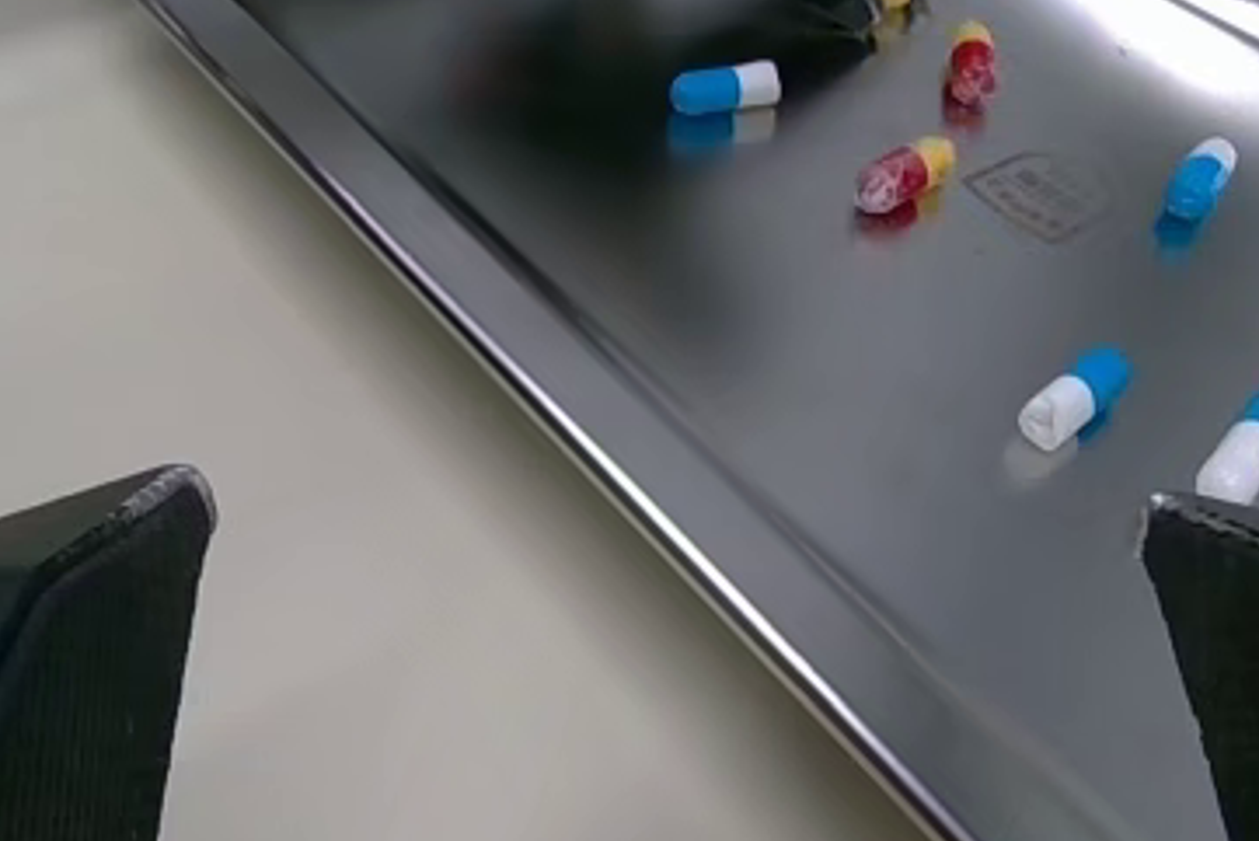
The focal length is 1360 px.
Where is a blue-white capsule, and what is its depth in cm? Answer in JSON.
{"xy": [709, 92], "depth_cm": 23.1}
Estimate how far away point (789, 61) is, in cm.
24.6
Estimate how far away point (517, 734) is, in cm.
14.6
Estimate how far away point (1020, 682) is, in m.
0.153
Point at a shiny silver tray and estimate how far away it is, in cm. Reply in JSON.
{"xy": [455, 15], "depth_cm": 25.2}
